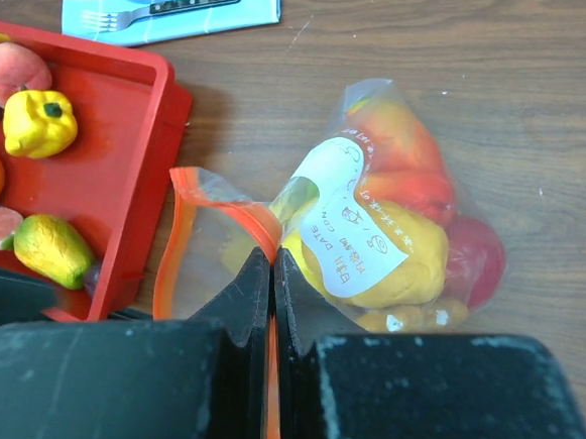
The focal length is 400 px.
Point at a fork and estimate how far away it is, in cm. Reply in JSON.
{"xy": [178, 5], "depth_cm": 45.7}
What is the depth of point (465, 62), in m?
0.36
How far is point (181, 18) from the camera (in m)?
0.46
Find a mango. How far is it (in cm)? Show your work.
Position in the image: (54, 251)
Endpoints: (17, 228), (89, 267)
Apparent span = sqrt((89 - 17)**2 + (267 - 228)**2) = 82 px
Physical span ~ 9.7 cm
Depth = focal length * physical span / apparent span = 400 * 9.7 / 82 = 47.3 cm
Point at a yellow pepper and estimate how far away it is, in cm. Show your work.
Position in the image: (38, 124)
Endpoints: (40, 91), (40, 158)
Apparent span = 158 - 91 = 67 px
Physical span ~ 8.3 cm
Depth = focal length * physical span / apparent span = 400 * 8.3 / 67 = 49.6 cm
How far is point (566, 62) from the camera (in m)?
0.33
